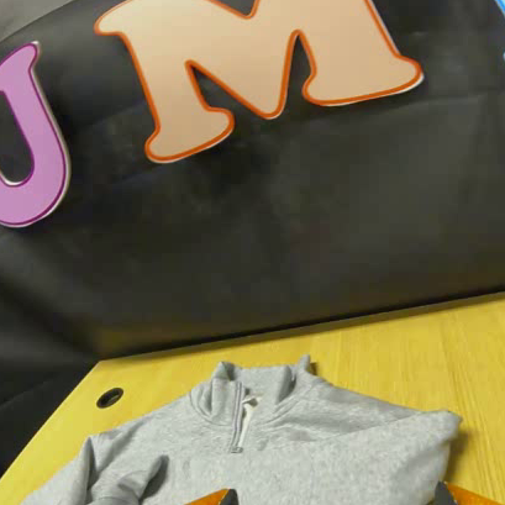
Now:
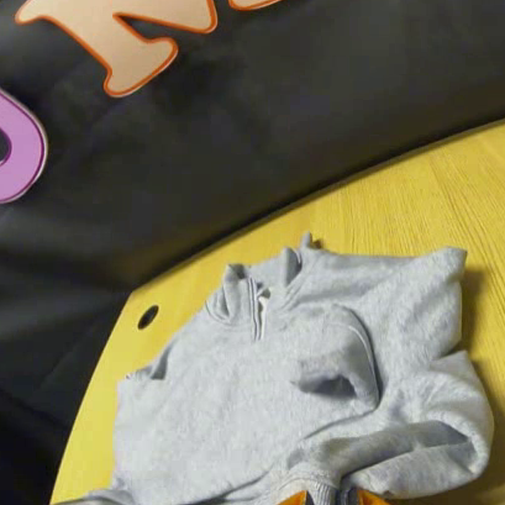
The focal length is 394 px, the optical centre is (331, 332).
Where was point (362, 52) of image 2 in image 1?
[407, 191]
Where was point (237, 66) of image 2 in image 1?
[284, 166]
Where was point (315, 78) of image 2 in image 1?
[354, 207]
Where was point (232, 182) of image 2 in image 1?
[237, 288]
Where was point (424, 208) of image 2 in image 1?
[418, 365]
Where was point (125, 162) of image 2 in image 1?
[140, 234]
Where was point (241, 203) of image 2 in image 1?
[238, 311]
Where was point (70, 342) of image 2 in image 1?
[22, 388]
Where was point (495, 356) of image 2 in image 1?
out of view
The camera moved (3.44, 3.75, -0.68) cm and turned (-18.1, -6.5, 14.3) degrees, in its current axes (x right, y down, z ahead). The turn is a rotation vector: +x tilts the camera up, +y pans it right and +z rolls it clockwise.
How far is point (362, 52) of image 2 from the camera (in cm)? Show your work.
Match in image 1: (407, 191)
Lens distortion: too large to triangulate
Depth by eye ≈ 36.7 cm
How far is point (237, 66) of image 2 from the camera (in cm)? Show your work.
Match in image 1: (284, 166)
Lens distortion: too large to triangulate
Depth by eye ≈ 37.6 cm
